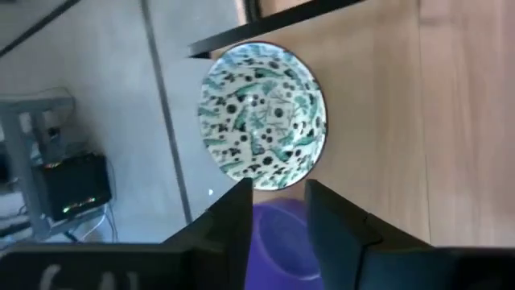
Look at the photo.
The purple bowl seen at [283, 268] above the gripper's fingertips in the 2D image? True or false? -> false
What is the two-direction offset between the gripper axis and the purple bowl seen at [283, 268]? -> 1.5 centimetres to the right, 16.2 centimetres down
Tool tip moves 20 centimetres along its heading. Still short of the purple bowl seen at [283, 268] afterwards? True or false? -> false
